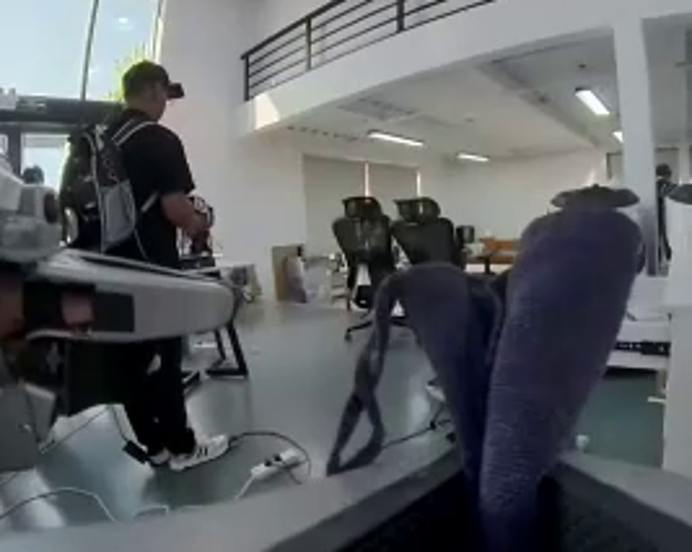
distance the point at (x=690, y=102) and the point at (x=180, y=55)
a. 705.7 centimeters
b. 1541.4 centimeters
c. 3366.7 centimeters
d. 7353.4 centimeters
a
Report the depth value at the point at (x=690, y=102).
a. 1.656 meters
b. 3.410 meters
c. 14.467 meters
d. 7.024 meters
b
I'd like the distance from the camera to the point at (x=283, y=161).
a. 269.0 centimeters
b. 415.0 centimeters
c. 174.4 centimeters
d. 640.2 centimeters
d
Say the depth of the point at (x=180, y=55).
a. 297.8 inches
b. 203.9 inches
b
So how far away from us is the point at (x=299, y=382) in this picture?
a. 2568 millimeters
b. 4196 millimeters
a
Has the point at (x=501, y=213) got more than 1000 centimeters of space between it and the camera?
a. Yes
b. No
b
